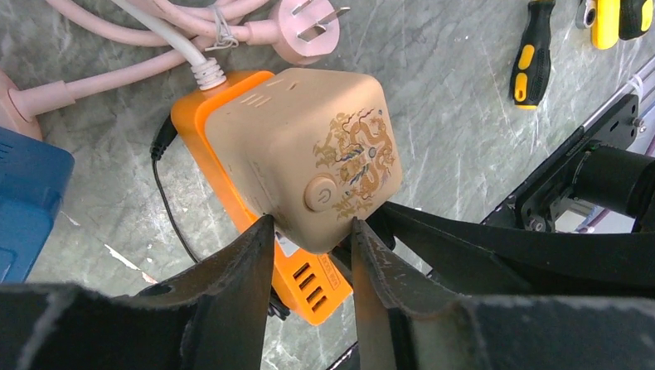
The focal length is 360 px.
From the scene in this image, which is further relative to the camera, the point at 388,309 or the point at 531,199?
the point at 531,199

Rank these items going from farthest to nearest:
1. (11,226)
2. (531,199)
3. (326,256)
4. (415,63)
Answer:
1. (531,199)
2. (415,63)
3. (326,256)
4. (11,226)

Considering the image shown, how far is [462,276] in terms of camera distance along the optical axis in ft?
0.51

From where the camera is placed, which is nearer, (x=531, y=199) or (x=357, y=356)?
(x=357, y=356)

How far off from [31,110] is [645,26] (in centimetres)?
45.6

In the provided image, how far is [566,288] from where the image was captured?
114mm

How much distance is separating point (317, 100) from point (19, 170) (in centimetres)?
9.7

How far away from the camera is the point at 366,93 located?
12.9cm

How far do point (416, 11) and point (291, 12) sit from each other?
0.10m

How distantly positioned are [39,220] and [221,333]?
0.07 metres

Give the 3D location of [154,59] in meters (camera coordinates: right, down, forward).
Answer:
(-0.082, -0.060, 0.168)

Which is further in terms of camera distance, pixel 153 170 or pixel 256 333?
pixel 153 170

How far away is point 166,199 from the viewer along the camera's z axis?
20.0 centimetres

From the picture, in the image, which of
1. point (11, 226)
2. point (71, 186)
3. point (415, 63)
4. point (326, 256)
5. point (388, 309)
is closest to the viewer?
point (388, 309)

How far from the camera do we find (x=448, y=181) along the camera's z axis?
1.011ft

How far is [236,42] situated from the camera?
17.1 cm

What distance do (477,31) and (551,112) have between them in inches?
5.60

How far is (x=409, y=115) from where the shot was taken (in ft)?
0.86

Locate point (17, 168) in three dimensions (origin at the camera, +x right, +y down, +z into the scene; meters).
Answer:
(-0.096, -0.005, 0.110)

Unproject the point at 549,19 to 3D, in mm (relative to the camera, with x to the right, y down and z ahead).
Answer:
(172, -129, 273)

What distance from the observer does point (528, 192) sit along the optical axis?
36.5 cm

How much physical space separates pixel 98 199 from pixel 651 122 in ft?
1.95

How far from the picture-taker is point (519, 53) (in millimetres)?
290
